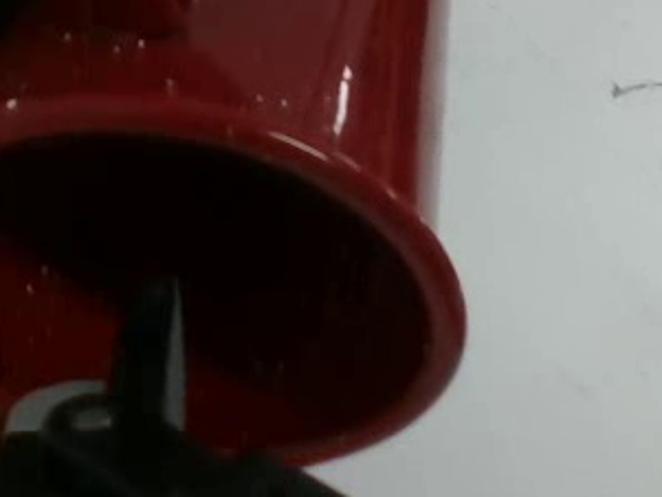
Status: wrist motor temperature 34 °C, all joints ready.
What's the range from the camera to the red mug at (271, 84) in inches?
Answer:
7.8
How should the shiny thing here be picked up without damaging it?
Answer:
Grip it gently but firmly by the wall or rim, since its glossy surface could be slippery or chip.
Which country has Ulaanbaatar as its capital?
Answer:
Ulaanbaatar is the capital of Mongolia.
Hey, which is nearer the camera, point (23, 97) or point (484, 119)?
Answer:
point (23, 97)
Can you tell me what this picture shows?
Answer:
It shows a close-up of a shiny red mug-like container on a pale surface, with dark gripper parts near its opening.
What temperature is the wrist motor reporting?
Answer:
The wrist motor is reporting 34 °C.
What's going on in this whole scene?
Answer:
A glossy red container with a round rim fills much of the view, its opening facing the camera and its inside in deep shadow. Dark, blurry gripper parts reach in from the lower left. The background is a plain whitish surface with a few faint marks.
